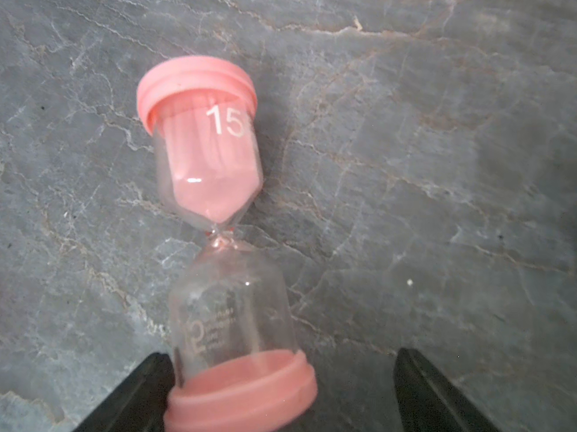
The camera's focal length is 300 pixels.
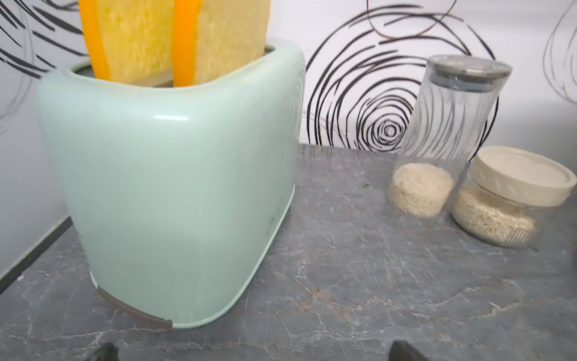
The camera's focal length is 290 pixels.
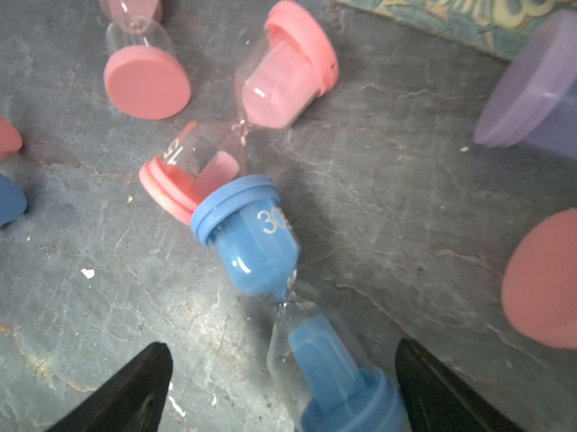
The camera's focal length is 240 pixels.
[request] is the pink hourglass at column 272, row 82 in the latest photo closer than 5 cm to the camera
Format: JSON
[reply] {"value": false}
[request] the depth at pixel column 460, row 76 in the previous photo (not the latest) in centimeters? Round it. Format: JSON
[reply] {"value_cm": 28}
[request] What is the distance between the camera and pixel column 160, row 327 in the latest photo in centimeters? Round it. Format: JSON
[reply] {"value_cm": 14}
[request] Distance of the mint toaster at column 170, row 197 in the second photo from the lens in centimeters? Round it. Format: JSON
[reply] {"value_cm": 14}
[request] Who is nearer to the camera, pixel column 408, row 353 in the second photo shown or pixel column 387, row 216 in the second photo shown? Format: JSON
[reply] {"value": "pixel column 408, row 353 in the second photo shown"}
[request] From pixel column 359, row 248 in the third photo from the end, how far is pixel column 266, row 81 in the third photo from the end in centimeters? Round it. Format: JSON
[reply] {"value_cm": 8}
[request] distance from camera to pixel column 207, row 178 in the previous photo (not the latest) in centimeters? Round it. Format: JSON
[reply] {"value_cm": 15}
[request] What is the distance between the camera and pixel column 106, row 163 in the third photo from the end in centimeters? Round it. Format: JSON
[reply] {"value_cm": 14}
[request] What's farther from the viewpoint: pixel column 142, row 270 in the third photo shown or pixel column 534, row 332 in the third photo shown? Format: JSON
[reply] {"value": "pixel column 142, row 270 in the third photo shown"}
